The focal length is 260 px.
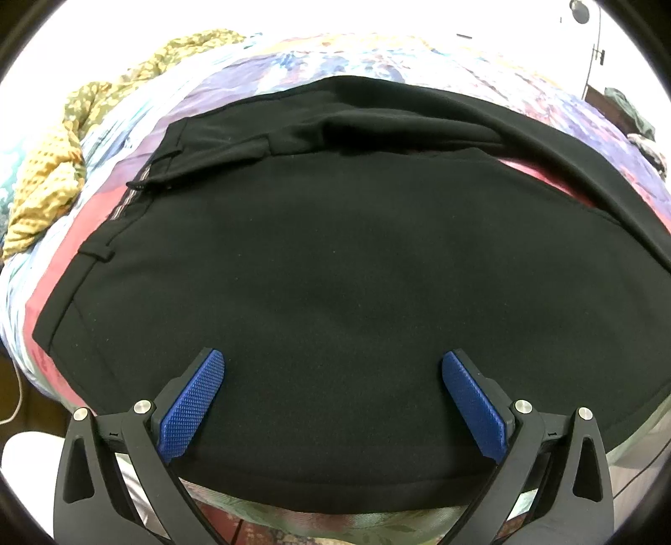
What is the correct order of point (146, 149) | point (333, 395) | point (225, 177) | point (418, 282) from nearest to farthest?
point (333, 395) → point (418, 282) → point (225, 177) → point (146, 149)

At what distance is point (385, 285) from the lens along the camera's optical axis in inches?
4.56

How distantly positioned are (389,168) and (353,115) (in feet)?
0.217

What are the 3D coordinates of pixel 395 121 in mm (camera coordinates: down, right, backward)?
(-125, 51, -175)

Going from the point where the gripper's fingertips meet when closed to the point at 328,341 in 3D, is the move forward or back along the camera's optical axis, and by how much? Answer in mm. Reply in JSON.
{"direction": "back", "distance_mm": 25}

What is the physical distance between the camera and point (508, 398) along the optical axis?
0.063 meters

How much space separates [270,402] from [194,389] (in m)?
0.031

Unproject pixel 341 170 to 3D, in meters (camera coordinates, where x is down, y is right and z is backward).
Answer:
(-0.068, 0.006, -0.154)

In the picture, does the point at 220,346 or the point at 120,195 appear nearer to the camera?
the point at 220,346

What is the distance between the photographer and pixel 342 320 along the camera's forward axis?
0.359 feet

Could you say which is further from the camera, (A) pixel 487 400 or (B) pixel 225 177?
(B) pixel 225 177

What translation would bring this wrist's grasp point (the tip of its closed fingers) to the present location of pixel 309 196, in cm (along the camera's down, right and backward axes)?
(-8.2, -1.3, -1.4)

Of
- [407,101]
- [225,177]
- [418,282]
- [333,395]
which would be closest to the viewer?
[333,395]

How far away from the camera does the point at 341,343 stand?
0.342 feet

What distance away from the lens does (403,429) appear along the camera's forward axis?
0.270 ft

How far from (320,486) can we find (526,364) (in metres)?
0.101

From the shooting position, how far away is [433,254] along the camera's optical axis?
0.385 feet

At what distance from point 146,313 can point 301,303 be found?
0.298 ft

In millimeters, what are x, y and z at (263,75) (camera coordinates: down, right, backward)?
(-399, -134, -379)

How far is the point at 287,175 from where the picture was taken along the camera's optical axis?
0.521ft

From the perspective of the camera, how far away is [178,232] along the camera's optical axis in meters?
0.147

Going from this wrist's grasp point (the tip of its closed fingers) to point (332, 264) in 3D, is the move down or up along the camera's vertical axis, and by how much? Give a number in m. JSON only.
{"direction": "up", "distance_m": 0.041}

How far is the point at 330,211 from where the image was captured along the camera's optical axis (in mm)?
136

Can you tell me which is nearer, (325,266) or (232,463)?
(232,463)

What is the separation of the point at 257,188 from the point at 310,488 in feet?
0.544

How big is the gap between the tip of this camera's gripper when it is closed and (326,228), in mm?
60

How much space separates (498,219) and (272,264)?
0.420ft
